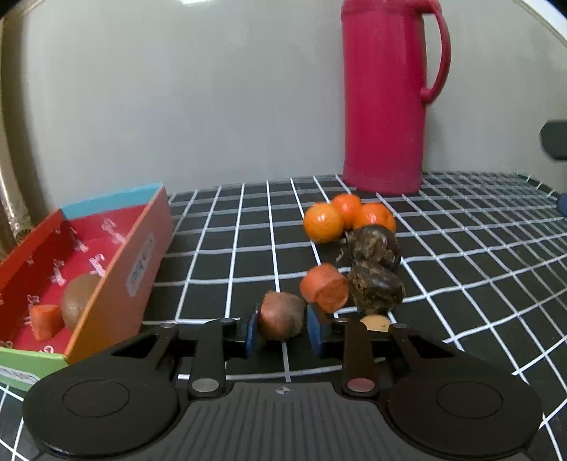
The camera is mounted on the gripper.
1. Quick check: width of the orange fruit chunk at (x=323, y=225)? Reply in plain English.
The span of the orange fruit chunk at (x=323, y=225) from edge to edge is 3.9 cm.
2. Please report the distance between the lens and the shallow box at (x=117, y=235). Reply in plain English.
Along the camera's viewing axis, the shallow box at (x=117, y=235) is 29.4 cm out.
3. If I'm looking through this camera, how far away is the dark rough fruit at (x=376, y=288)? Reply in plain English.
The depth of the dark rough fruit at (x=376, y=288) is 15.9 cm.
